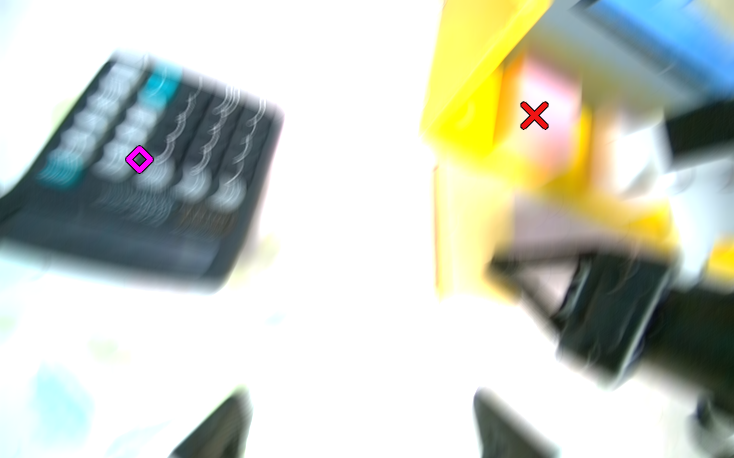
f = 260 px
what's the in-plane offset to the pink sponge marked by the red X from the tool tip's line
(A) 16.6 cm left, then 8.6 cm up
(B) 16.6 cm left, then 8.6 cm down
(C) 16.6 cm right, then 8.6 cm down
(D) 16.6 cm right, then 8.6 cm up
D
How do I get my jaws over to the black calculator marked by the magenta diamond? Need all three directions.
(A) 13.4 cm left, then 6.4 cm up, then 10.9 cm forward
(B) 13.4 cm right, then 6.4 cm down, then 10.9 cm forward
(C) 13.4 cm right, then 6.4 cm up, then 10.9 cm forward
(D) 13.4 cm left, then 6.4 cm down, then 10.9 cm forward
A
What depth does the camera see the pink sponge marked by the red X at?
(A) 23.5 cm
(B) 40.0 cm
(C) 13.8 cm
A
